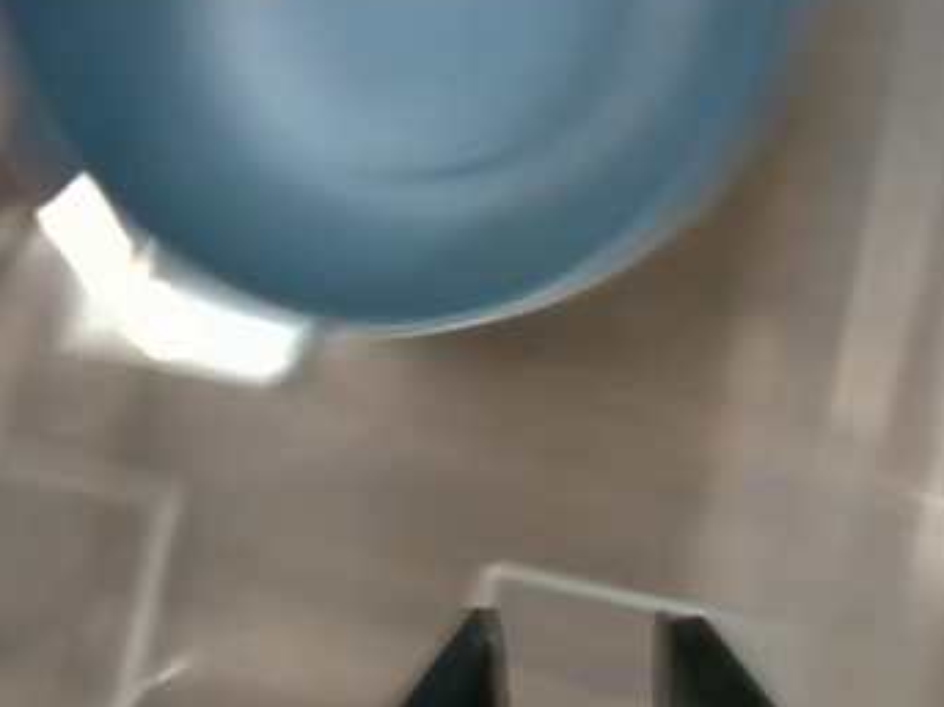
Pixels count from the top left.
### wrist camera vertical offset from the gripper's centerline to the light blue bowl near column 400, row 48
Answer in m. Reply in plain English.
In the gripper's frame, the light blue bowl near column 400, row 48 sits relative to its pointing line, up or down, at 0.037 m up.

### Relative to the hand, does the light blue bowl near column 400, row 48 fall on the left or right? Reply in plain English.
With the gripper as reference, the light blue bowl near column 400, row 48 sits to the left.

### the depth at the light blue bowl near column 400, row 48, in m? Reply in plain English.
Seen from the camera, the light blue bowl near column 400, row 48 lies at a depth of 0.255 m.

